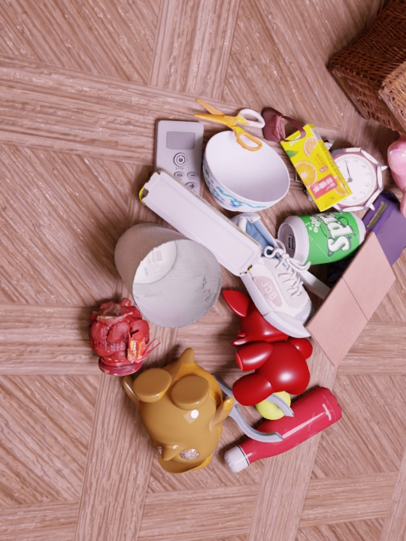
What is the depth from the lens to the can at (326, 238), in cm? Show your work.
Opposite edges: (277, 239), (365, 229)
Actual size across the view ≈ 15.5 cm
Size in pixels = sqrt((365 - 277)^2 + (239 - 229)^2) = 89 px
Focal length ≈ 690 px
Depth = focal length * actual size / size in pixels = 690 * 15.5 / 89 = 120.2 cm
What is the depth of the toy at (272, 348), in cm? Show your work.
Opposite edges: (246, 294), (246, 406)
Actual size across the view ≈ 19.4 cm
Size in pixels = 406 - 294 = 112 px
Depth = focal length * actual size / size in pixels = 690 * 19.4 / 112 = 119.5 cm
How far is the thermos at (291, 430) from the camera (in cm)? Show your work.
Opposite edges: (227, 466), (336, 398)
Actual size across the view ≈ 24.3 cm
Size in pixels = sqrt((336 - 227)^2 + (466 - 398)^2) = 128 px
Depth = focal length * actual size / size in pixels = 690 * 24.3 / 128 = 131.0 cm
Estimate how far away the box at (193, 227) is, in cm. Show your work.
Opposite edges: (147, 181), (252, 263)
Actual size across the view ≈ 20.6 cm
Size in pixels = sqrt((252 - 147)^2 + (263 - 181)^2) = 133 px
Depth = focal length * actual size / size in pixels = 690 * 20.6 / 133 = 106.9 cm
